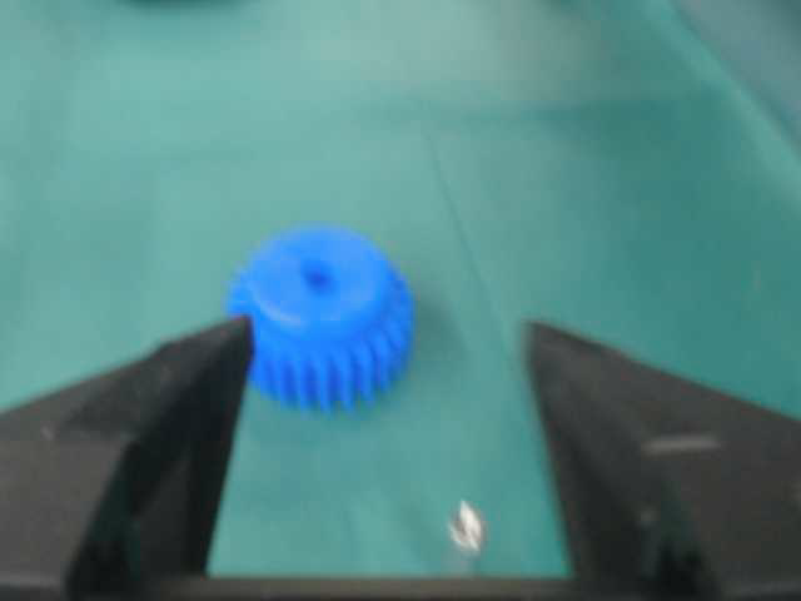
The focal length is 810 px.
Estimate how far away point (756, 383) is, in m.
0.359
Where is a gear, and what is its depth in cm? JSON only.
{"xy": [323, 317], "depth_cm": 32.4}
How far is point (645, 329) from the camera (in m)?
0.380
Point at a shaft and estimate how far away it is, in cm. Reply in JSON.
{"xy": [466, 527], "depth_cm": 27.6}
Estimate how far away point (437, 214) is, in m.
0.433
